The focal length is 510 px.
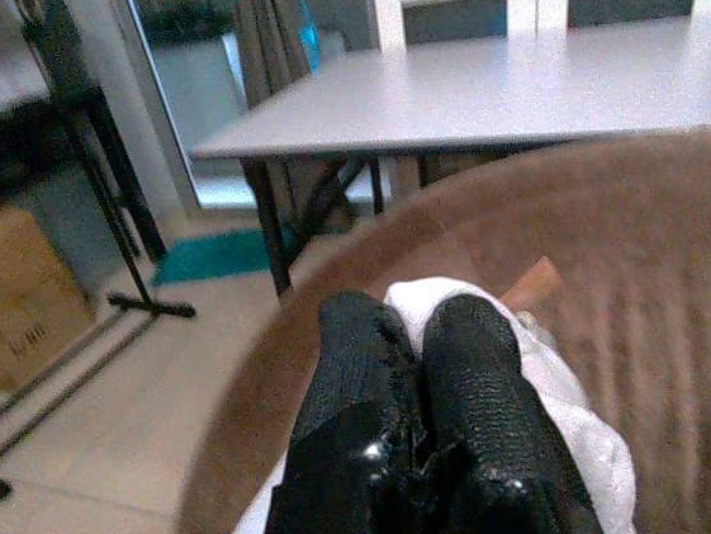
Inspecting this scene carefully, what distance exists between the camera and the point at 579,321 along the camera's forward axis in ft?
1.445

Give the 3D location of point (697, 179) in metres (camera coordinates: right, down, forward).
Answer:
(0.296, -0.076, 0.435)

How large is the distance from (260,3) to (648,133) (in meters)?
1.243

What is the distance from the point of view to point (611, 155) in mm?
473

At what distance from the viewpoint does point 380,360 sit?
0.070m

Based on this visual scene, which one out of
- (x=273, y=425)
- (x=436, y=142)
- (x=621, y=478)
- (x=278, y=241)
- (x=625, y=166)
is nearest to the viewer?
(x=621, y=478)

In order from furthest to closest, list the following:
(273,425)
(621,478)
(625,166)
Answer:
(625,166) > (273,425) > (621,478)

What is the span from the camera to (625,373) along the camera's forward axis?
43.8 cm

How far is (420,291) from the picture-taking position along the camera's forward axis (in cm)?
9.8

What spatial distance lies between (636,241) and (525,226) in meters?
0.093

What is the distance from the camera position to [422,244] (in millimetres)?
463

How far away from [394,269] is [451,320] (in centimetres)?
37.0

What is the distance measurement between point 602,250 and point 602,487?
1.314ft

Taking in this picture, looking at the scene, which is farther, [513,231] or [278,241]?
[278,241]

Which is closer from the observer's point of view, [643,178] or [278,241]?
[643,178]

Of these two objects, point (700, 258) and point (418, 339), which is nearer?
point (418, 339)

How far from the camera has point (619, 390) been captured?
1.448 feet

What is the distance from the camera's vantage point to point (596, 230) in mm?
442

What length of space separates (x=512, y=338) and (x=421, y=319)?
0.017 metres

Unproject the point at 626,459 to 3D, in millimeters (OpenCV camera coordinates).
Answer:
(45, 32, 85)

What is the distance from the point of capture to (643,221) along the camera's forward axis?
436 mm

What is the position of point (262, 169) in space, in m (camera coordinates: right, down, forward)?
(-0.138, -0.146, 0.776)

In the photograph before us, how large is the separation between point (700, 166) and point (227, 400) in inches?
17.60
